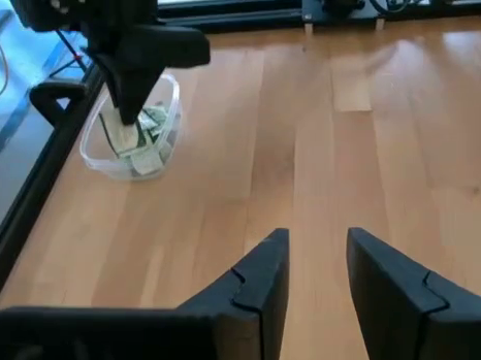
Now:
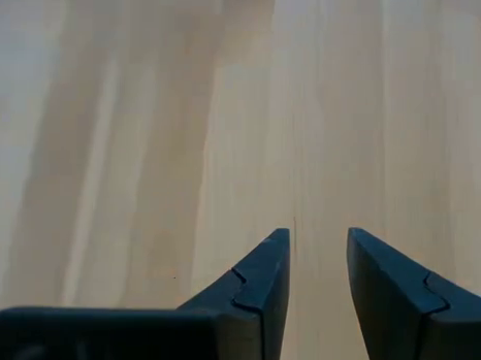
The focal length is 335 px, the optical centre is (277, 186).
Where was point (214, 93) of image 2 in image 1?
hidden
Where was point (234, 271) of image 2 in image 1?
on the gripper
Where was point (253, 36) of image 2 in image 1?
[277, 219]
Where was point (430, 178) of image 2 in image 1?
hidden
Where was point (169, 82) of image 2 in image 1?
[206, 261]
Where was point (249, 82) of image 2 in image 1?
hidden
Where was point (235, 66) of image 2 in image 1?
hidden
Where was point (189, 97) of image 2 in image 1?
hidden
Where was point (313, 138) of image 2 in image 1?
[334, 312]
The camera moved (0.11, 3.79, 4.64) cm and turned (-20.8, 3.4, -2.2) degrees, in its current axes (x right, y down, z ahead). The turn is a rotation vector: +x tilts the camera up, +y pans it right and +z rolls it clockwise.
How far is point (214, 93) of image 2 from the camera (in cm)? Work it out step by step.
Same point in image 1: hidden, so can't triangulate
Depth: about 27.3 cm
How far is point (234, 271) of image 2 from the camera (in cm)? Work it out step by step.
Same point in image 1: it moves with the camera, so can't triangulate
Depth: about 7.3 cm
